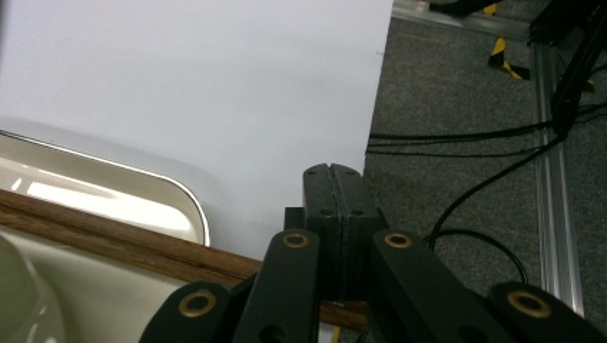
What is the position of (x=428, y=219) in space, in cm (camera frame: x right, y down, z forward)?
(31.7, 12.1, 78.0)

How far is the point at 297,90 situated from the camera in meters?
0.169

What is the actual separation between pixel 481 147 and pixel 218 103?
88.2 cm

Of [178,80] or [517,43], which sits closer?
[178,80]

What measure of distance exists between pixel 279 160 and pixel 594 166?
1074 mm

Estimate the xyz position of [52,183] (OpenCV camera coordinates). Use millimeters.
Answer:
(-117, 6, 144)

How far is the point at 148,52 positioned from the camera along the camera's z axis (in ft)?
0.574

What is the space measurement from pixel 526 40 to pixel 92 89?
124.3 cm

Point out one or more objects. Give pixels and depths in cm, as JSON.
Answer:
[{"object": "wooden chopsticks", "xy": [108, 242], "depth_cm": 12.5}]

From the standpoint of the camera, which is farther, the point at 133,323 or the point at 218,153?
the point at 218,153

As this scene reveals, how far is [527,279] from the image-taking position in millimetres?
737

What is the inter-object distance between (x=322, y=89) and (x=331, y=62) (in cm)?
1.9

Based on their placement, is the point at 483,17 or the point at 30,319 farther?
the point at 483,17

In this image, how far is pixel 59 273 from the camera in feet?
0.418

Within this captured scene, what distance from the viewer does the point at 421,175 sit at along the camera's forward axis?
32.43 inches

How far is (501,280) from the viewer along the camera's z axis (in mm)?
734

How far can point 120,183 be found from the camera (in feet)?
0.453

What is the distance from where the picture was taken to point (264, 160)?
0.153 metres
